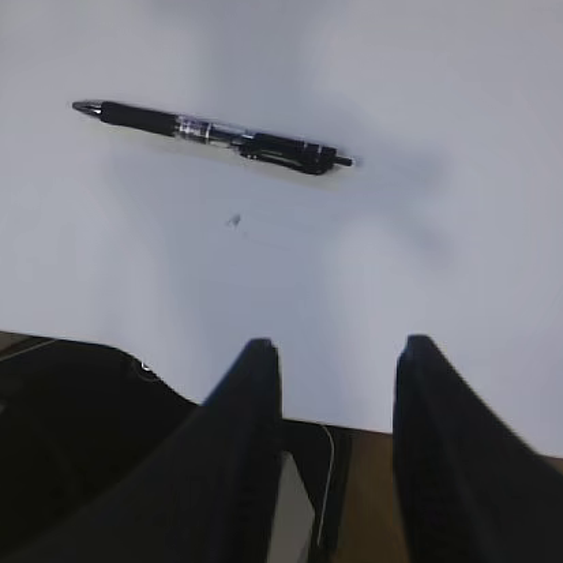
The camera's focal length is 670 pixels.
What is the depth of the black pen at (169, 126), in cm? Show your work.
Actual span ≈ 14.6 cm
Endpoints: (72, 105), (348, 166)
Span in the image = √((348 - 72)² + (166 - 105)²) = 283 px
Depth = focal length · actual span / span in the image = 670 · 14.6 / 283 = 34.6 cm
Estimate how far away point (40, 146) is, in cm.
35.3
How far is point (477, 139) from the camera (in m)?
0.35
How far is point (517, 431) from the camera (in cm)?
33.7
